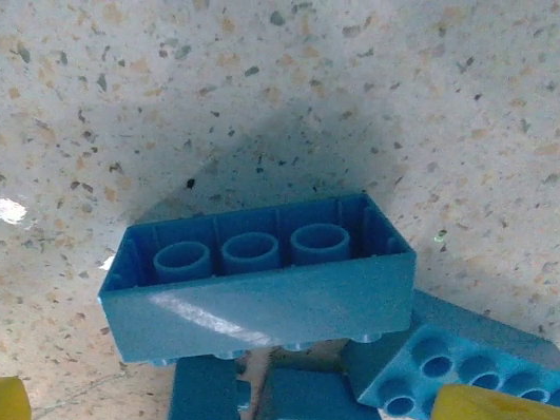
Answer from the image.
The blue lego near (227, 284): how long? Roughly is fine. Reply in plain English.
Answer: Measured end to end, the blue lego near (227, 284) is approximately 6 cm.
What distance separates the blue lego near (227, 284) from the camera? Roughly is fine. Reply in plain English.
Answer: The depth of the blue lego near (227, 284) is 8 cm.
